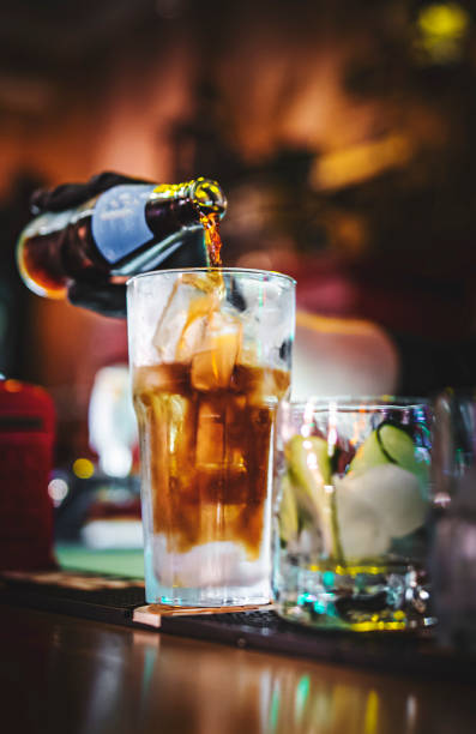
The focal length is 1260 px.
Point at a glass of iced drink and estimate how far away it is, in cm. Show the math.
Position in the image: (209, 427)
Edges: (204, 605), (211, 269)
Span in the image = √((211 - 204)² + (605 - 269)²) = 336 px
Real span ≈ 15.8 cm
Distance = focal length × real span / span in the image = 1260 × 15.8 / 336 = 59.2 cm
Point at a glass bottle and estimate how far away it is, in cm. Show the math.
Position in the image: (115, 233)
Edges: (19, 266), (223, 197)
Span in the image = √((223 - 19)² + (266 - 197)²) = 215 px
Real span ≈ 11.7 cm
Distance = focal length × real span / span in the image = 1260 × 11.7 / 215 = 68.6 cm
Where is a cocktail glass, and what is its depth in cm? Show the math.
Position in the image: (353, 513)
Edges: (353, 401), (353, 629)
Span in the image = 629 - 401 = 228 px
Real span ≈ 9.5 cm
Distance = focal length × real span / span in the image = 1260 × 9.5 / 228 = 52.5 cm
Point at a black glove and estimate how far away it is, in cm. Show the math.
Position in the image: (98, 284)
Edges: (74, 184), (103, 314)
Span in the image = √((103 - 74)² + (314 - 184)²) = 133 px
Real span ≈ 8.0 cm
Distance = focal length × real span / span in the image = 1260 × 8.0 / 133 = 75.8 cm
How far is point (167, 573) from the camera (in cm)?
58.4
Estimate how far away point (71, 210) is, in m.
0.731
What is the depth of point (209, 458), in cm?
58.9
